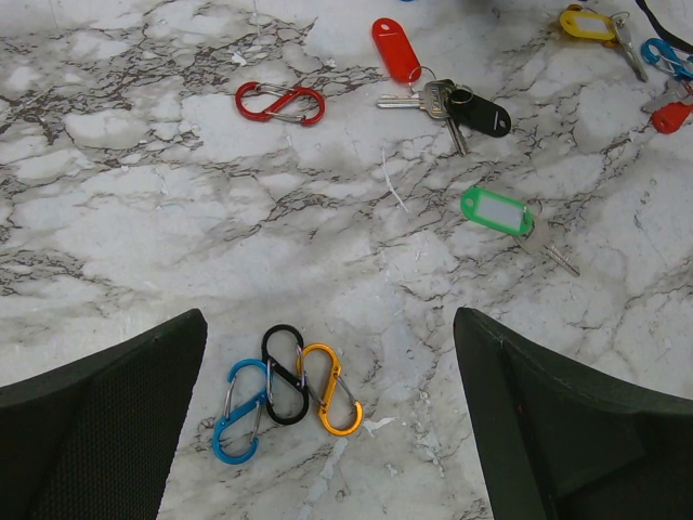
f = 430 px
<question>If you scatter-plot the objects' pixel coordinates on matplotlib's default y-up axes without inverting them, which of the blue clip seen at (230, 417) or the green tag seen at (487, 208) is plotted lower?
(a) the blue clip (b) the green tag</question>
<answer>(b)</answer>
<question>If you traced a finger across the picture starting from its left side, would it hit the red clip seen at (287, 94) after the green tag seen at (487, 208)?
(a) no (b) yes</question>
<answer>(a)</answer>
<question>With x increasing toward the image's left edge, which of the green tag seen at (487, 208) or the blue clip seen at (230, 417) has the larger x?
(a) the green tag (b) the blue clip</question>
<answer>(b)</answer>
<question>Someone faces the lens and wants the red tag seen at (397, 54). Starting from the blue clip seen at (230, 417), which way should they reach, their right or left?
(a) right (b) left</question>
<answer>(b)</answer>
